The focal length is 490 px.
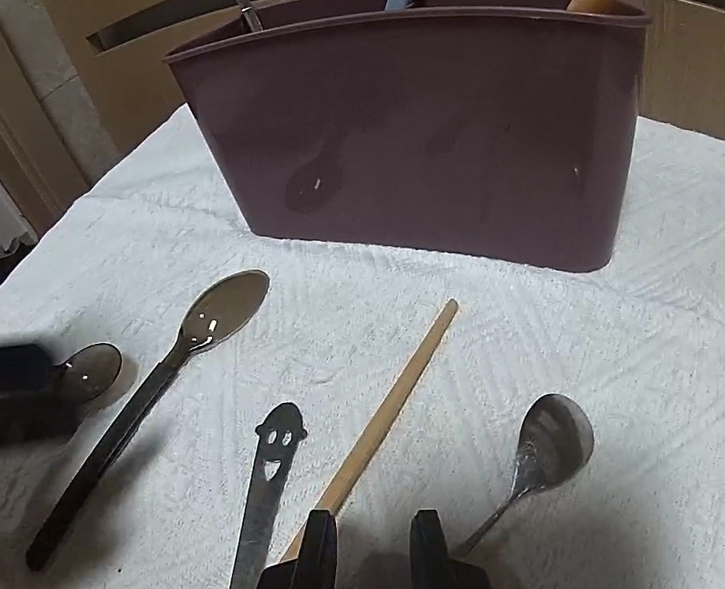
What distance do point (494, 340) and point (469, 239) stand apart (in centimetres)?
4.7

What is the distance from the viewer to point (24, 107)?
1.529 ft

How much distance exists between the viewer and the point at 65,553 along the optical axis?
0.467ft

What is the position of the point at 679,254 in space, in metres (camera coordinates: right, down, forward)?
(0.137, -0.025, 0.181)

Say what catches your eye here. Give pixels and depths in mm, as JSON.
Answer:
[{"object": "caddy", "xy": [431, 132], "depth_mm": 166}, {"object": "dark spoon", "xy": [162, 384], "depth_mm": 189}, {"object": "smiley handle", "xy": [269, 479], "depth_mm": 150}, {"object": "chopstick", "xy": [383, 415], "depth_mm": 158}, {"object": "metal spoon", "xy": [541, 451], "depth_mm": 136}]

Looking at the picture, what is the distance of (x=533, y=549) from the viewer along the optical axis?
116 millimetres

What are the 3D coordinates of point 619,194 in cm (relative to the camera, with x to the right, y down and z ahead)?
(9.3, -4.1, 16.0)

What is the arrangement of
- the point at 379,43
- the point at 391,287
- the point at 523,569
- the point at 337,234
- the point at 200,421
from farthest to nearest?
the point at 337,234
the point at 391,287
the point at 200,421
the point at 379,43
the point at 523,569

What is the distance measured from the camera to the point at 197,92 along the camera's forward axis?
18.9cm

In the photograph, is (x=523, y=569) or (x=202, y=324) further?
(x=202, y=324)

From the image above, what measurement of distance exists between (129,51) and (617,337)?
1.802 ft

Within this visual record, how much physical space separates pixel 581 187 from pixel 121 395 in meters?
0.203

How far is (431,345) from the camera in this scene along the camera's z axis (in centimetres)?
17.4

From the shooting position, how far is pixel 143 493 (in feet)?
0.510

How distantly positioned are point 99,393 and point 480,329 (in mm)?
164

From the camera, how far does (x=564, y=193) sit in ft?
0.531

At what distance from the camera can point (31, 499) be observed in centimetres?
16.4

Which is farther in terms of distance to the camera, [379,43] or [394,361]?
[394,361]
